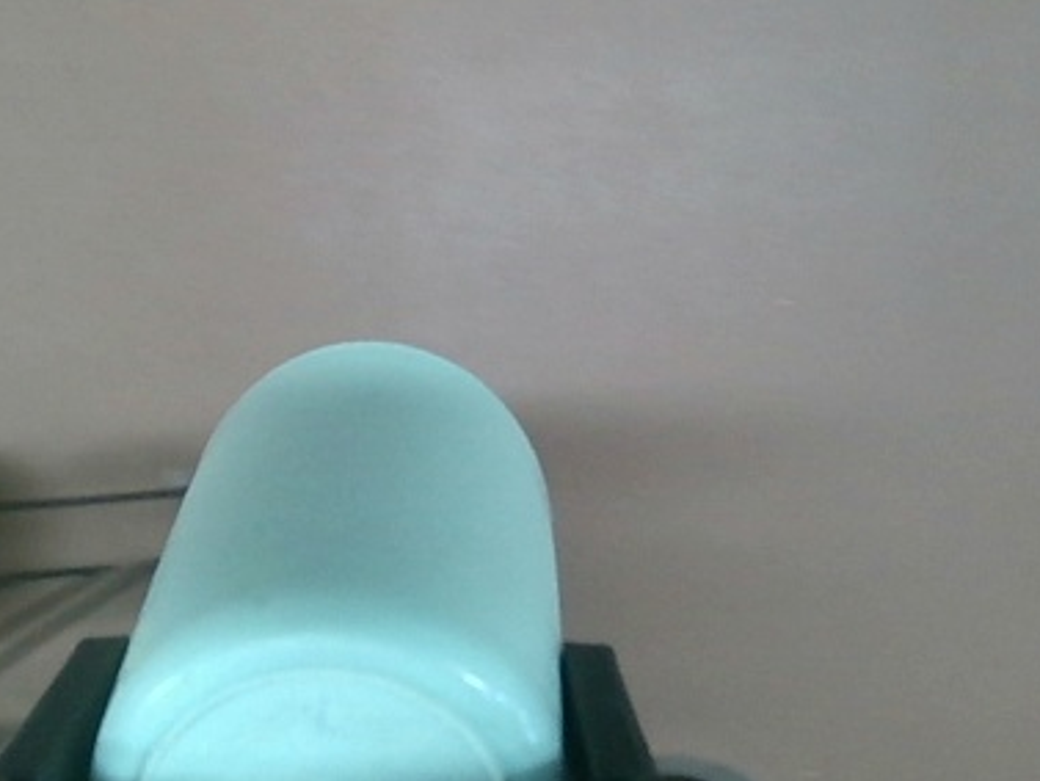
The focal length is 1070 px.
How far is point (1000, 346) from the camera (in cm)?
40.0
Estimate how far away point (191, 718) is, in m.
0.12
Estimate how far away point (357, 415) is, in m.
0.17
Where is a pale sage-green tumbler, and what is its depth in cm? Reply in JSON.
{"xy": [326, 768], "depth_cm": 11.5}
